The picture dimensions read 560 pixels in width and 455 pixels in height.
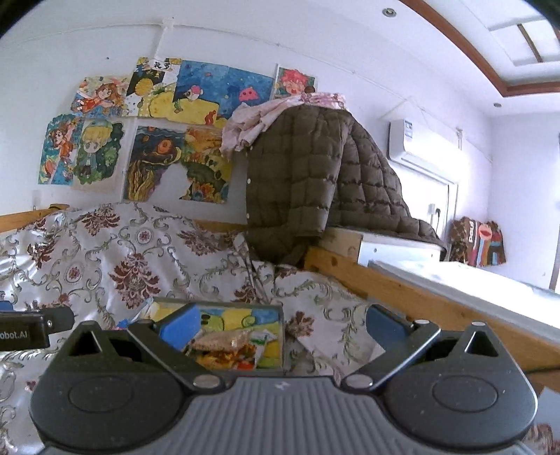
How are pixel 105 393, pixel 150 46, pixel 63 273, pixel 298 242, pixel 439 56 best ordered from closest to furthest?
pixel 105 393, pixel 63 273, pixel 298 242, pixel 150 46, pixel 439 56

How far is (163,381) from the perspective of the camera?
0.170 ft

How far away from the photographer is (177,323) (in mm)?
100

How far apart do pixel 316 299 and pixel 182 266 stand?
416 mm

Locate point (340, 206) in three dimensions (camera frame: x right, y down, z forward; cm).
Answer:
(19.5, -12.7, 87.0)

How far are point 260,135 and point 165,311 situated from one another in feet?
2.448

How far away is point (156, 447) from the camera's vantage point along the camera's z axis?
1.25 inches

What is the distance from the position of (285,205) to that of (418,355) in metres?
0.874

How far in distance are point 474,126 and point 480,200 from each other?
2.559 feet

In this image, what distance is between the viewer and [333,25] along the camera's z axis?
4.286 feet

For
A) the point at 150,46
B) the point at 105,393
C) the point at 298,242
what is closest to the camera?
the point at 105,393

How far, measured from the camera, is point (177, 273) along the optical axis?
0.723 metres

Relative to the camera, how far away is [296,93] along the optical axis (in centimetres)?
129.6

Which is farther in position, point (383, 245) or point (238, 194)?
point (238, 194)

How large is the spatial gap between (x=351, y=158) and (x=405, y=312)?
65.8 cm

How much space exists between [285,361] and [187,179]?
3.351ft

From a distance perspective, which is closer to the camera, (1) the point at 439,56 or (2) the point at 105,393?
(2) the point at 105,393

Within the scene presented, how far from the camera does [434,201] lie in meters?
1.791

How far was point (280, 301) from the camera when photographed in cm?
68.6

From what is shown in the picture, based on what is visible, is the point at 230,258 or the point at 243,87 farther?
the point at 243,87

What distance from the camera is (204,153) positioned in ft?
3.917

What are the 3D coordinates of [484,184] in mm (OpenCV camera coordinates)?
(2128, -618, 2086)

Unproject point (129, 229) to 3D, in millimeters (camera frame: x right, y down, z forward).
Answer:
(-529, -49, 780)
